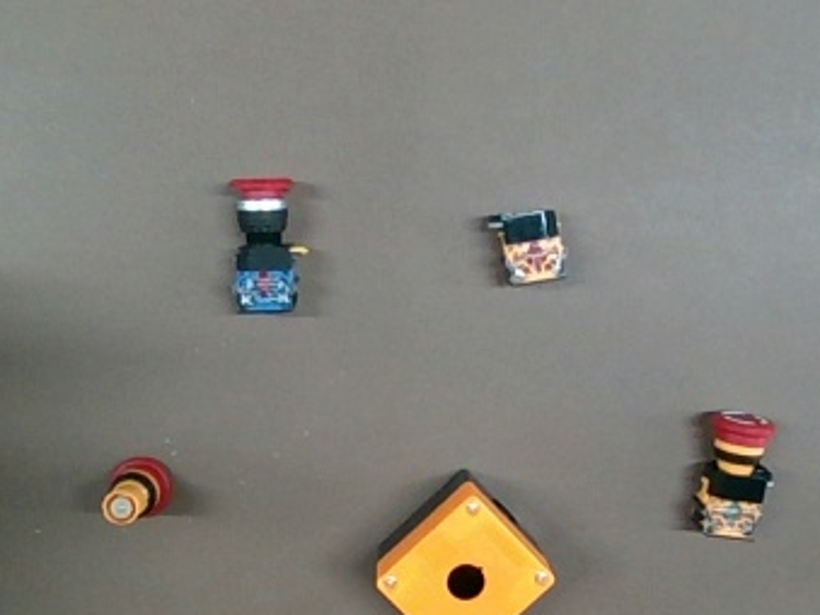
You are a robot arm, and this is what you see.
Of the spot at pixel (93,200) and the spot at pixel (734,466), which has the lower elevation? The spot at pixel (93,200)
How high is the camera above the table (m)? 0.573 m
